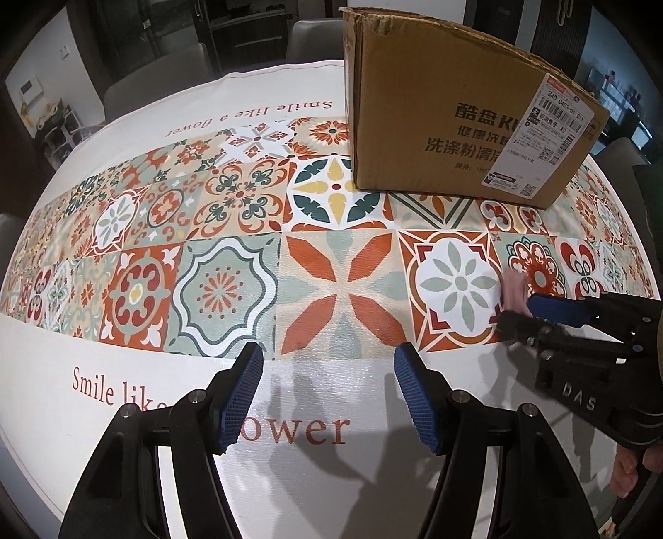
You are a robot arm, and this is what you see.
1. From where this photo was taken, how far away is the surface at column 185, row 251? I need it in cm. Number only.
19.5
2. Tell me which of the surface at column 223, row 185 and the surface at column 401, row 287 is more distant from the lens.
surface at column 223, row 185
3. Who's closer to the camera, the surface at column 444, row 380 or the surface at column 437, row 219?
surface at column 444, row 380
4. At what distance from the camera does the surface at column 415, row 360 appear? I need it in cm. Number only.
10.2
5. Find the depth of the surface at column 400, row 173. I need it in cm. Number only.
18.7
